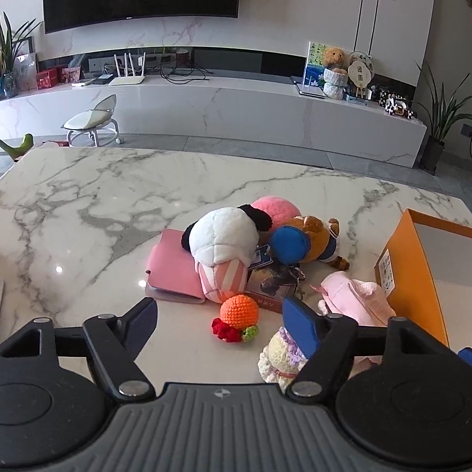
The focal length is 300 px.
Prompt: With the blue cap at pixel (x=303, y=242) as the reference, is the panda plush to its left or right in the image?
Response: Left

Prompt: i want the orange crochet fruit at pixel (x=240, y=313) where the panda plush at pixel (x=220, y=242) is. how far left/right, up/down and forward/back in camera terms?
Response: Left: 2.0 cm, then up: 7.1 cm, then forward: 2.8 cm

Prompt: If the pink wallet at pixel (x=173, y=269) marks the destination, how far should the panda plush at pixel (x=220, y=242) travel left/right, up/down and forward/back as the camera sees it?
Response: Left: 5.7 cm, then down: 3.4 cm, then forward: 3.5 cm

